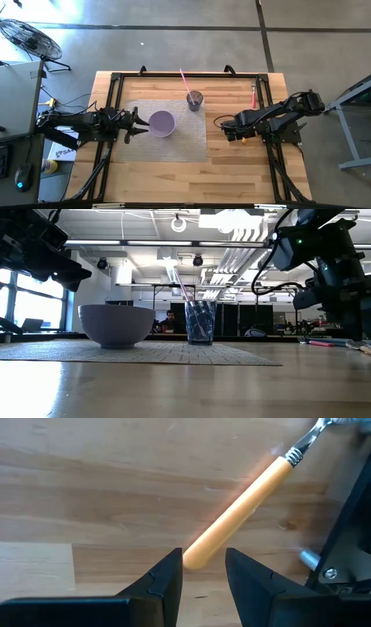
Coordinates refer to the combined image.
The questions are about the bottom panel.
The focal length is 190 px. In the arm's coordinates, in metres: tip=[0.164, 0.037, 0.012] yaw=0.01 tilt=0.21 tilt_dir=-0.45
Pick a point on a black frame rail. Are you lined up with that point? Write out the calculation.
Black frame rail: pixel (347, 534)
Where the gripper would land: (195, 531)
Offset right in the image ≈ 0.114 m
Offset up in the image ≈ -0.004 m
Image right, in the arm's axes = (cos(yaw), sin(yaw)) = (cos(0.01), sin(0.01)) = (1.000, 0.010)
Image up, in the arm's axes = (-sin(yaw), cos(yaw)) = (-0.010, 1.000)
Move = offset right × image right + offset up × image up = 0.114 × (1.000, 0.010) + (-0.004) × (-0.010, 1.000) = (0.114, -0.003) m
New position = tip + move = (0.164, 0.037) + (0.114, -0.003) = (0.278, 0.034) m
Length of the move = √(0.114² + (-0.003)²) = 0.114 m
Lined up (within 0.02 m)? 0.114 ≥ 0.02, so no
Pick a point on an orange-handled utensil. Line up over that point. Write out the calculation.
Orange-handled utensil: pixel (243, 499)
Where the gripper would land: (195, 531)
Offset right in the image ≈ 0.031 m
Offset up in the image ≈ 0.024 m
Image right, in the arm's axes = (cos(yaw), sin(yaw)) = (cos(0.01), sin(0.01)) = (1.000, 0.010)
Image up, in the arm's axes = (-sin(yaw), cos(yaw)) = (-0.010, 1.000)
Move = offset right × image right + offset up × image up = 0.031 × (1.000, 0.010) + 0.024 × (-0.010, 1.000) = (0.031, 0.024) m
New position = tip + move = (0.164, 0.037) + (0.031, 0.024) = (0.195, 0.061) m
Length of the move = √(0.031² + 0.024²) = 0.039 m
Lined up before the move (within 0.02 m)? 0.039 ≥ 0.02, so no
